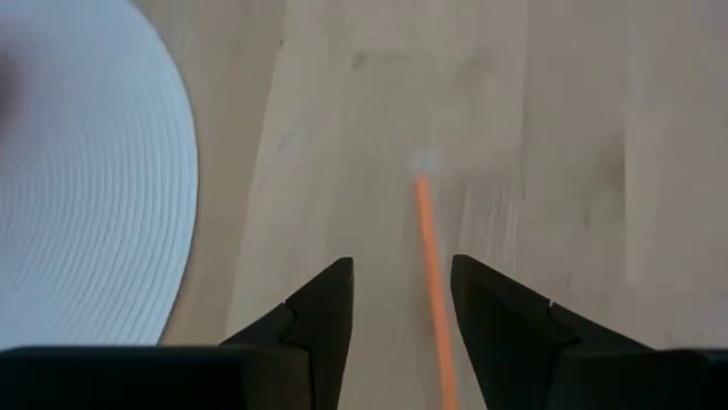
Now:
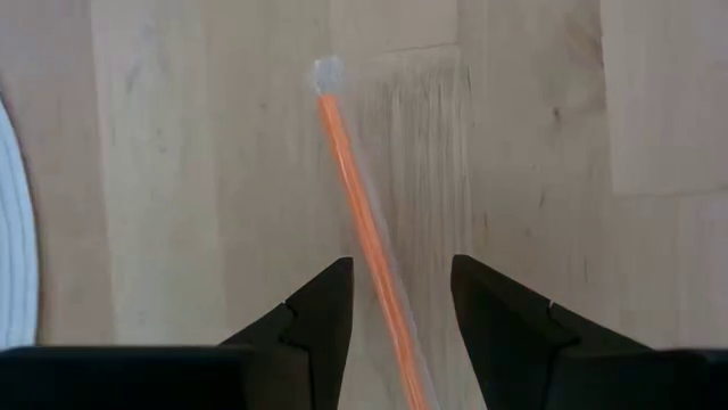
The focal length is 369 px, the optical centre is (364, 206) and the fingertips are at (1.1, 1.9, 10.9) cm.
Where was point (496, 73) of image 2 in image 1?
[544, 182]
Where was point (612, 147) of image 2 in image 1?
[628, 249]
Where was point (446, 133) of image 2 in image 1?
[502, 217]
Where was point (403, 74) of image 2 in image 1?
[476, 172]
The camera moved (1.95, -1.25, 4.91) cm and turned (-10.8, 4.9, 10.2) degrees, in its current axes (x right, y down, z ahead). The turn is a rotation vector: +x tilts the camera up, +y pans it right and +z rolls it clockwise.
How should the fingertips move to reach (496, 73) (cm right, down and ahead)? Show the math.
Same point in image 1: (544, 182)
Lens distortion: small
Corrected for the turn = (544, 182) rotated by (10.8, -4.9, -10.2) degrees = (499, 84)
Shift in y = 84 - 73 = 11 px
Pixels from centre = 84 - 206 = -122 px
Depth = (focal length * move down - pixels from centre * move ahead) / shift = (369 * (-1.25) - (-122) * 4.91) / 11 = (-461.25 - (-599.02)) / 11 = 137.77 / 11 = 12.5 cm
Right of the camera = (x - centre x) * depth / focal length = (496 - 364) * 12.5 / 369 = 4.5 cm
Down from the camera = (y - centre y) * depth / focal length = (73 - 206) * 12.5 / 369 = -4.5 cm
Offset = (right, down, depth) - fingertips = (4.5, -4.5, 12.5) - (1.1, 1.9, 10.9) = (3.4, -6.4, 1.6) cm
Between the fingers? no
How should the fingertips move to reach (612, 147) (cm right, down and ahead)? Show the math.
Same point in image 1: (628, 249)
Lens distortion: small
Corrected for the turn = (628, 249) rotated by (10.8, -4.9, -10.2) degrees = (582, 137)
Shift in x = 582 - 612 = -30 px
Pixels from centre = 582 - 364 = 218 px
Depth = (focal length * move right - pixels from centre * move ahead) / shift = (369 * 1.95 - 218 * 4.91) / (-30) = (719.55 - 1070.38) / (-30) = -350.83 / (-30) = 11.7 cm
Right of the camera = (x - centre x) * depth / focal length = (612 - 364) * 11.7 / 369 = 7.9 cm
Down from the camera = (y - centre y) * depth / focal length = (147 - 206) * 11.7 / 369 = -1.9 cm
Offset = (right, down, depth) - fingertips = (7.9, -1.9, 11.7) - (1.1, 1.9, 10.9) = (6.8, -3.8, 0.8) cm
Between the fingers? no
